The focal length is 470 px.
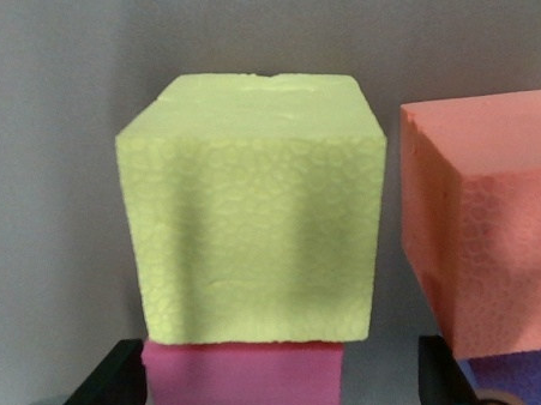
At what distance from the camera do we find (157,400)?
139 millimetres

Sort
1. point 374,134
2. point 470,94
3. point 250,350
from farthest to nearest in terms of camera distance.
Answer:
point 470,94 > point 250,350 > point 374,134

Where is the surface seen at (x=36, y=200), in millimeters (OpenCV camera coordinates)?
(-87, -1, 181)

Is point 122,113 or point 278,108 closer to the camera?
point 278,108

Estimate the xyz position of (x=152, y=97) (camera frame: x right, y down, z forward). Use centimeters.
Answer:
(-4.0, -3.6, 16.1)

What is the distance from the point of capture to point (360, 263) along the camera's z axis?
0.113 m

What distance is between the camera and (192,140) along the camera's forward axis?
0.327 ft

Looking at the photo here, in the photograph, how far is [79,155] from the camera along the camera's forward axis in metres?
0.172

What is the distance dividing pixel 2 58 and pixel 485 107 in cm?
15.9

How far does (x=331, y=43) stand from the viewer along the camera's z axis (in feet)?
0.491

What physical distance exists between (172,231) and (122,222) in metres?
0.082

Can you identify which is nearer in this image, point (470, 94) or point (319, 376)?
point (319, 376)

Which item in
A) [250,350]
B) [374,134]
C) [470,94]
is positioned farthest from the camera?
[470,94]

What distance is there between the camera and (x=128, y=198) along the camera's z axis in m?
0.107

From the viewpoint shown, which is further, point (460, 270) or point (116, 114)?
point (116, 114)

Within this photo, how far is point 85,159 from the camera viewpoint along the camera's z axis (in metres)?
0.173

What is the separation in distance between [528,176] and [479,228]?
17 mm

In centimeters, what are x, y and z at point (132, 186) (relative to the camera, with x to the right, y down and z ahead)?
(-3.0, -0.4, 10.5)

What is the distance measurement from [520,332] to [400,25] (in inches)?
3.93

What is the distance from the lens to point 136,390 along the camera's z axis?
0.485 feet

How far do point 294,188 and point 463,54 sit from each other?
8.9 cm

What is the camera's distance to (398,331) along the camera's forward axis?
0.208 meters

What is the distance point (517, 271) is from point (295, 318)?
58 mm
